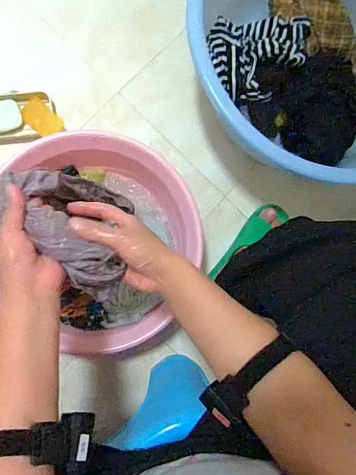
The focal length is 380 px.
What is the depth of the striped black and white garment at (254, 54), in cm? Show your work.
Endpoints: (208, 54), (306, 54)
Actual size ≈ 17.5 cm
Size in pixels = 306 − 208 = 98 px
Depth = focal length × actual size / size in pixels = 380 × 17.5 / 98 = 67.9 cm
